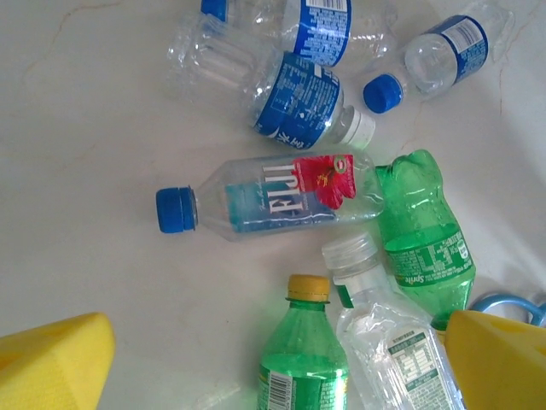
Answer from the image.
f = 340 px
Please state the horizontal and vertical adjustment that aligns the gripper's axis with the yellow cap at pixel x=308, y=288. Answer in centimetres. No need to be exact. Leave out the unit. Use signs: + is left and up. (-2, -8)
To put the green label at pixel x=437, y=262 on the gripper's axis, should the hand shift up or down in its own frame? down
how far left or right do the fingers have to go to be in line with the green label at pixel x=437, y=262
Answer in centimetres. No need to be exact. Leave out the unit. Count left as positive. -12
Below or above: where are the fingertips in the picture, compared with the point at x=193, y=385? above
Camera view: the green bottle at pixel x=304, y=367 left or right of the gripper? right
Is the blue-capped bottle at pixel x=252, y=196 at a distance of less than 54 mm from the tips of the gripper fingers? nope
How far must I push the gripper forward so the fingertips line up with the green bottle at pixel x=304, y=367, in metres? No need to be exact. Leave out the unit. 0.07
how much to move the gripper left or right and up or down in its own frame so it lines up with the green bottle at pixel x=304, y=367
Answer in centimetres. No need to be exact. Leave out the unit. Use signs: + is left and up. (-2, -11)
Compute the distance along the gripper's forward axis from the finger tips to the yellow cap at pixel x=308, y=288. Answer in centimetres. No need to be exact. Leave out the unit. 11
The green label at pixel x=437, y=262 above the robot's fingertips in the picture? yep
